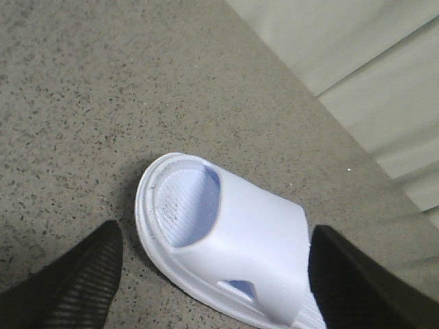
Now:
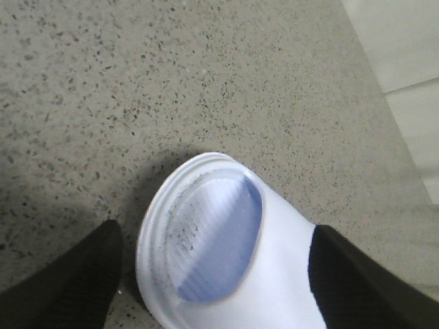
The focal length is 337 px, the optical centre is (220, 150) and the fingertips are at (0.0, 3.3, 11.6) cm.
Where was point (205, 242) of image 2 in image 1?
[185, 214]
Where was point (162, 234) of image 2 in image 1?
[149, 202]
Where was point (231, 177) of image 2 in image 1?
[194, 168]
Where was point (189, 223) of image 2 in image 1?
[169, 200]
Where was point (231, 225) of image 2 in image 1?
[204, 204]
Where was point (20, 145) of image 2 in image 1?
[41, 167]
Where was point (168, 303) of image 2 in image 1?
[165, 251]
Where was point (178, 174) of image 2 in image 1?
[152, 166]
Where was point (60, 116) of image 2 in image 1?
[63, 146]
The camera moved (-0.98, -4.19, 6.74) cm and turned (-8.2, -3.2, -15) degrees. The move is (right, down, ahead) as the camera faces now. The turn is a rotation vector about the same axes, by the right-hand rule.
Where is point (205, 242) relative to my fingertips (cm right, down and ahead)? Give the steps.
Same point in image 1: (185, 214)
Lens distortion: small
Corrected for the turn = (185, 214) rotated by (8.2, 3.2, 15) degrees = (195, 157)
Disparity in y = 157 - 242 = -85 px
Pixels from centre = 157 - 150 = 7 px
Depth = (focal length * move down - pixels from centre * move ahead) / disparity = (337 * (-4.19) - 7 * 6.74) / (-85) = (-1412.03 - 47.18) / (-85) = -1459.21 / (-85) = 17.2 cm
Right of the camera = (x - centre x) * depth / focal length = (205 - 220) * 17.2 / 337 = -0.8 cm
Down from the camera = (y - centre y) * depth / focal length = (242 - 150) * 17.2 / 337 = 4.7 cm
From the fingertips = (right, down, depth) - fingertips = (-0.8, 4.7, 17.2) - (0.0, 3.3, 11.6) = (-0.8, 1.4, 5.6) cm
Would the fingertips close on that exact spot? no
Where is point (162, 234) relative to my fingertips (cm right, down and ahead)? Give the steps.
Same point in image 1: (149, 202)
Lens distortion: small
Corrected for the turn = (149, 202) rotated by (8.2, 3.2, 15) degrees = (164, 136)
Disparity in y = 136 - 234 = -98 px
Pixels from centre = 136 - 150 = -14 px
Depth = (focal length * move down - pixels from centre * move ahead) / disparity = (337 * (-4.19) - (-14) * 6.74) / (-98) = (-1412.03 - (-94.36)) / (-98) = -1317.67 / (-98) = 13.4 cm
Right of the camera = (x - centre x) * depth / focal length = (162 - 220) * 13.4 / 337 = -2.3 cm
Down from the camera = (y - centre y) * depth / focal length = (234 - 150) * 13.4 / 337 = 3.3 cm
From the fingertips = (right, down, depth) - fingertips = (-2.3, 3.3, 13.4) - (0.0, 3.3, 11.6) = (-2.3, 0.0, 1.8) cm
Would the fingertips close on that exact spot? no
